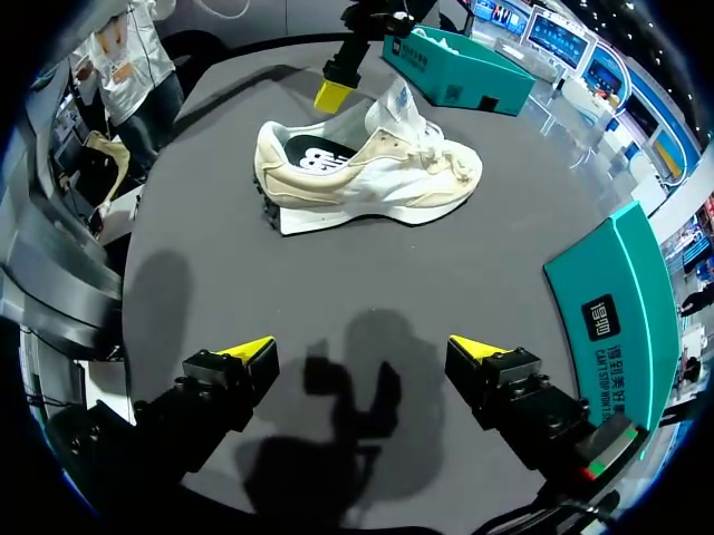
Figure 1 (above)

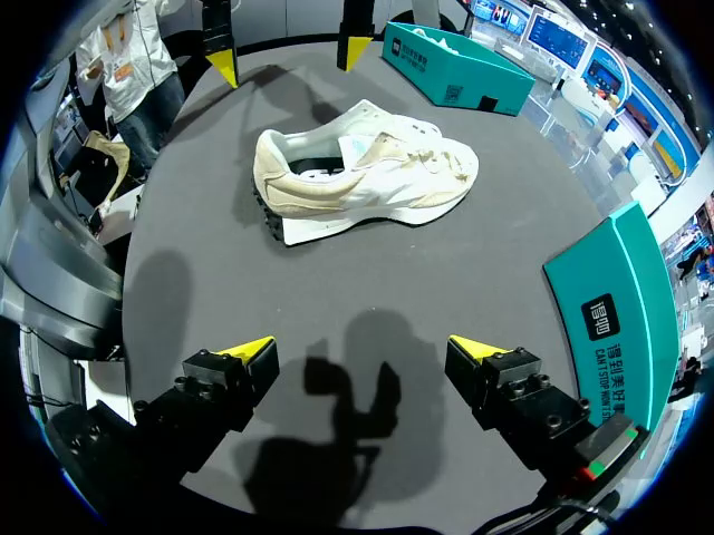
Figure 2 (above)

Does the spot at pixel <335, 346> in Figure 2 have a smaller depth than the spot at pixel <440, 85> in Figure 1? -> yes
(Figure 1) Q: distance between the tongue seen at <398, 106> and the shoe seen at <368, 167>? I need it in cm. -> 6.4 centimeters
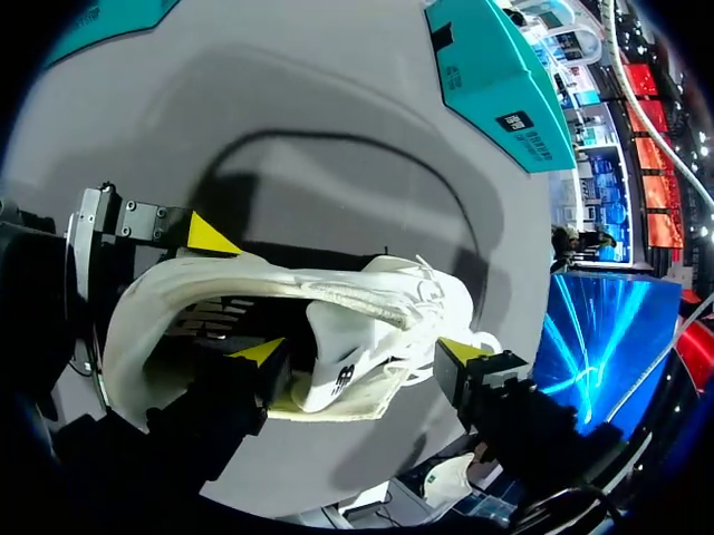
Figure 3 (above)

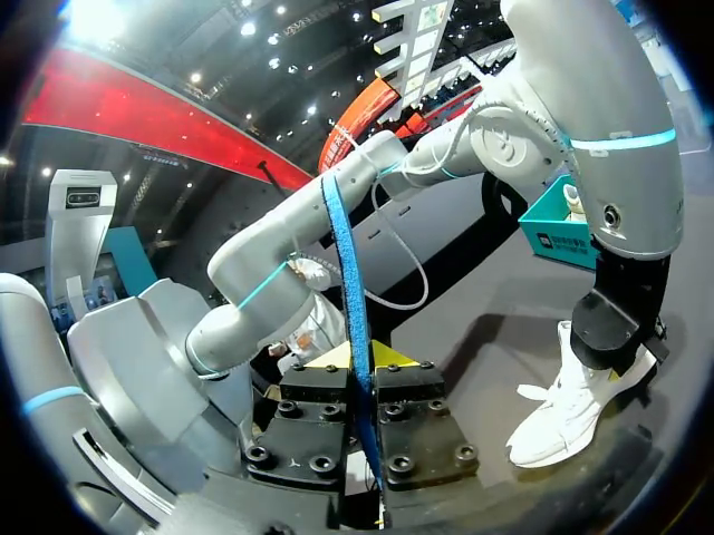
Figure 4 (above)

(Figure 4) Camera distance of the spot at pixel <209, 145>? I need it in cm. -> 424.6 centimeters
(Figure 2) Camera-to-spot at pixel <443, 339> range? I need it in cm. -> 23.1 centimeters
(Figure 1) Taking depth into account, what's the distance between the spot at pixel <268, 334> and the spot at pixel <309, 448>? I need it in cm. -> 12.7 centimeters
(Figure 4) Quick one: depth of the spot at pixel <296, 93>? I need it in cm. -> 491.4 centimeters
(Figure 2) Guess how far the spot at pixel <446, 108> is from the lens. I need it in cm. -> 43.1 centimeters
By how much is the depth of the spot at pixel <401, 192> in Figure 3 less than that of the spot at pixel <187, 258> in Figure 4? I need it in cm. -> 587.3 centimeters
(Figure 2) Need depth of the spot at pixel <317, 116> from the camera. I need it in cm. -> 37.7 centimeters
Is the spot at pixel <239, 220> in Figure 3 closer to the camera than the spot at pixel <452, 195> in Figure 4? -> yes
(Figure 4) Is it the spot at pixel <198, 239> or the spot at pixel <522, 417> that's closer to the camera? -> the spot at pixel <522, 417>
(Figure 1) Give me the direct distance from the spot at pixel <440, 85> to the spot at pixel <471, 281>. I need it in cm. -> 42.0 centimeters
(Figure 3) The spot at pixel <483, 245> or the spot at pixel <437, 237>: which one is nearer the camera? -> the spot at pixel <437, 237>
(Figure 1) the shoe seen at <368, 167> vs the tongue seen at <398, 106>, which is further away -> the shoe
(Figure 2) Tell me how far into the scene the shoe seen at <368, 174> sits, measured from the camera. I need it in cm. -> 21.3 centimeters
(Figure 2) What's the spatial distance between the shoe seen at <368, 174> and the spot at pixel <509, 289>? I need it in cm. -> 22.4 centimeters
